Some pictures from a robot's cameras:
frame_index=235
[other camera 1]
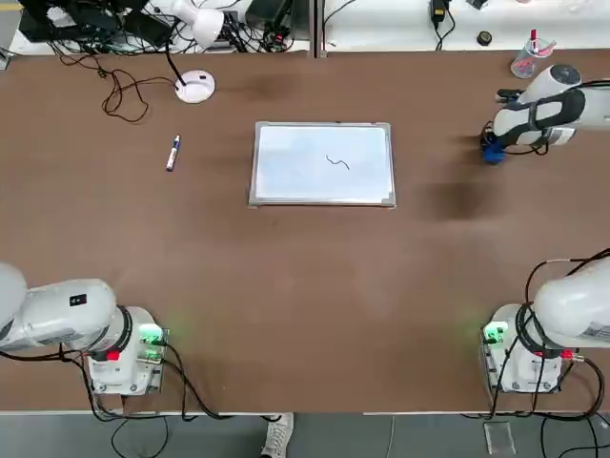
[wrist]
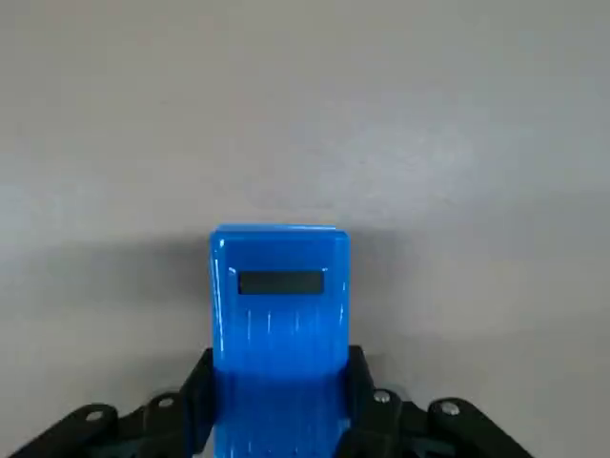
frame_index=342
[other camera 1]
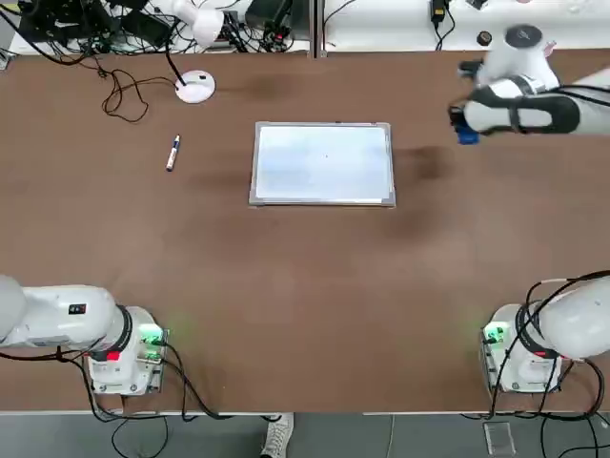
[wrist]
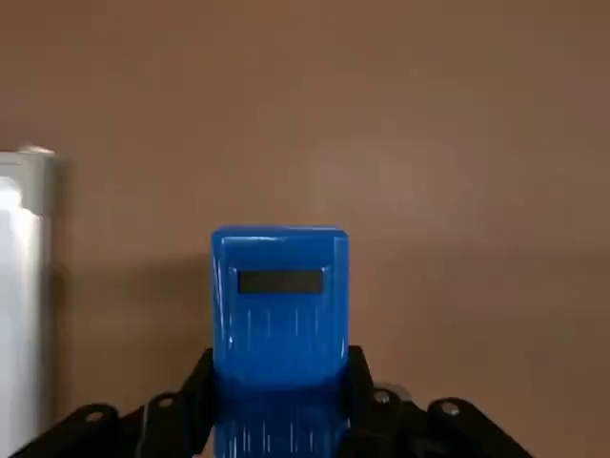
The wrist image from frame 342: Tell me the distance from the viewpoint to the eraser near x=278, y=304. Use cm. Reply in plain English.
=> The eraser near x=278, y=304 is at a depth of 13 cm.
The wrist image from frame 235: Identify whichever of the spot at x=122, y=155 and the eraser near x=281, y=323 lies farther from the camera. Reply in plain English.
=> Comparing the eraser near x=281, y=323 and the spot at x=122, y=155, the more distant object is the spot at x=122, y=155.
